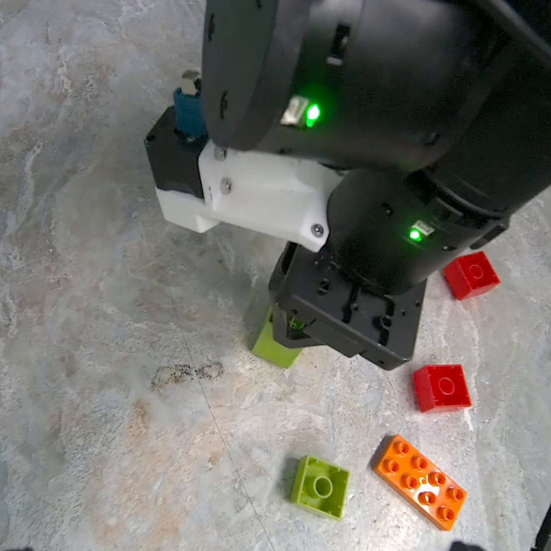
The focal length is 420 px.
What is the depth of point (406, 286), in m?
0.204
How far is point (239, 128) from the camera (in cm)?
11.8
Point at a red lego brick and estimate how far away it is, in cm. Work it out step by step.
Pixel: (441, 390)
Endpoints: (415, 390), (466, 385)
Size in the image = √((466 - 415)² + (390 - 385)²) = 51 px
Actual size ≈ 3.9 cm
Distance = focal length × actual size / size in the image = 420 × 3.9 / 51 = 32.1 cm
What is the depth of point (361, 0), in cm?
9.5
